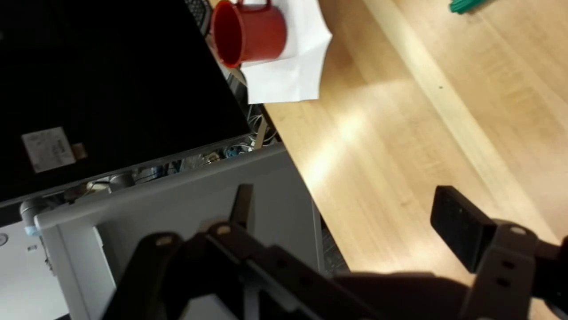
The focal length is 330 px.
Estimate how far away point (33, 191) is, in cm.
68.9
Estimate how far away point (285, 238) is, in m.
1.57
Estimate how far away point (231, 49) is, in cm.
49.7
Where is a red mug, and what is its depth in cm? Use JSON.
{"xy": [247, 25], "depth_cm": 43.1}
